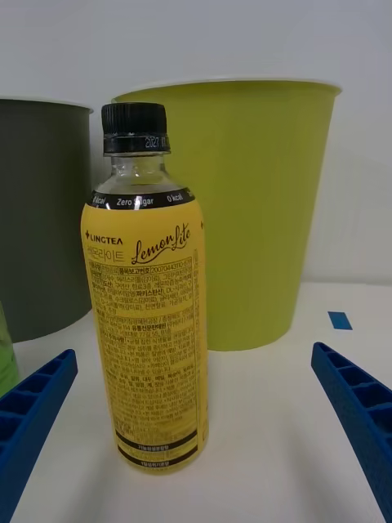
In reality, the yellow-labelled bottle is 6 cm wide.
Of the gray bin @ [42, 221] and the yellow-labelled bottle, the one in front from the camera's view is the yellow-labelled bottle.
